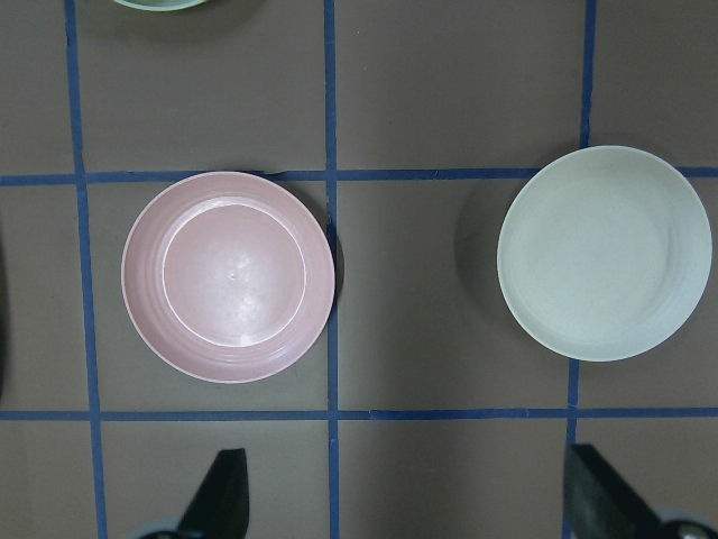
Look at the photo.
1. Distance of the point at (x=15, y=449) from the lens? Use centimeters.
The point at (x=15, y=449) sits 53.9 cm from the camera.
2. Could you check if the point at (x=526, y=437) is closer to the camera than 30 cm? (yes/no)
No
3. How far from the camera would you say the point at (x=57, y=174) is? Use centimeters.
Seen from the camera, the point at (x=57, y=174) lies at a depth of 50.7 cm.
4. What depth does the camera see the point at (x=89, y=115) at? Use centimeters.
In camera coordinates, the point at (x=89, y=115) has a depth of 50.0 cm.
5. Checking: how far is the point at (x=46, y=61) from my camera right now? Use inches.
In camera coordinates, the point at (x=46, y=61) has a depth of 19.5 in.
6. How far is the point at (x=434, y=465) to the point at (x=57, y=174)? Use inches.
The straight-line distance between the point at (x=434, y=465) and the point at (x=57, y=174) is 18.8 in.
